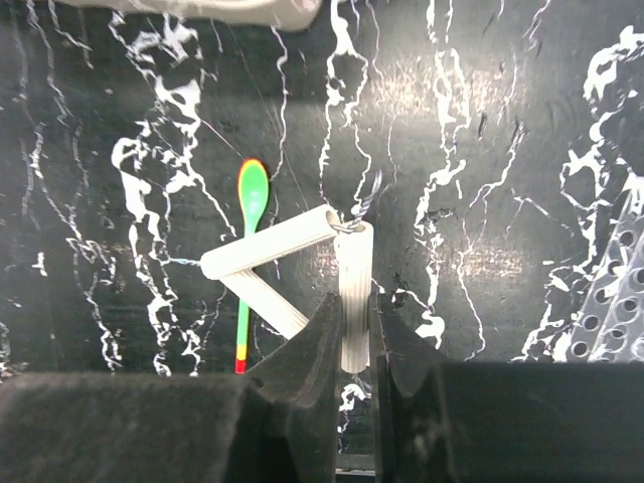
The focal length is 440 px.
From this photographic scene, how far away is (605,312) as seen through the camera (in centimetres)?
26.1

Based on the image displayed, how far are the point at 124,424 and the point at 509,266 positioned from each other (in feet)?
0.88

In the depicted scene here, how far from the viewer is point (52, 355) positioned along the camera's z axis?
322mm

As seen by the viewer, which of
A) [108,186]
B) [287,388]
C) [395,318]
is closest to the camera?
[287,388]

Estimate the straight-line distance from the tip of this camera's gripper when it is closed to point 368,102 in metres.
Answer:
0.15

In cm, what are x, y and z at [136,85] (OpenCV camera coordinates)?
(-11.1, -9.4, 27.3)

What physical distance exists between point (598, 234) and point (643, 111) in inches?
3.01

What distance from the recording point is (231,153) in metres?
0.28

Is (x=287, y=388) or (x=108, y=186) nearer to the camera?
(x=287, y=388)

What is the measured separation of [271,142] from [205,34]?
7.1cm

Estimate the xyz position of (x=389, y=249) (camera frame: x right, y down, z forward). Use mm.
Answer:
(43, 5, 275)

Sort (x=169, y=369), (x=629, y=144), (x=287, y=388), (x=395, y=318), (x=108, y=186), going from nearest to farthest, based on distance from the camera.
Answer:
(x=287, y=388) < (x=395, y=318) < (x=629, y=144) < (x=108, y=186) < (x=169, y=369)

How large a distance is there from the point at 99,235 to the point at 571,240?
303mm

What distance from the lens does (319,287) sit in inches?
11.26

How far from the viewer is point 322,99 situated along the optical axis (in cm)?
26.1

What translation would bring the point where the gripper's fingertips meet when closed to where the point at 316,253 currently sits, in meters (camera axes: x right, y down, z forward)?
(-0.009, -0.012, 0.132)

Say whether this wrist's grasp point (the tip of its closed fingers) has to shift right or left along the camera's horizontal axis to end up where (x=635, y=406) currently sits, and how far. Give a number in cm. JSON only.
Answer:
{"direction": "right", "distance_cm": 1.7}

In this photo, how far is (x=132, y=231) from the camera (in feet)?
0.96

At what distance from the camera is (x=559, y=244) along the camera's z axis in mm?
260

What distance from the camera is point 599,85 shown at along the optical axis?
0.24 m

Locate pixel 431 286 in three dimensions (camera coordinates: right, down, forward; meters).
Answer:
(0.071, 0.029, 0.276)

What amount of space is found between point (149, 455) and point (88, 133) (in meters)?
0.30

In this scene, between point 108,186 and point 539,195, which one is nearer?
point 539,195

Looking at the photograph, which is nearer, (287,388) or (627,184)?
(287,388)

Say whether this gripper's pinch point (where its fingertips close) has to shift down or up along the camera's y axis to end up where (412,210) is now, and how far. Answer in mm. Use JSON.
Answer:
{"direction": "up", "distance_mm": 38}

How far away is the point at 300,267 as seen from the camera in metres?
0.28

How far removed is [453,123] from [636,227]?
0.13 metres
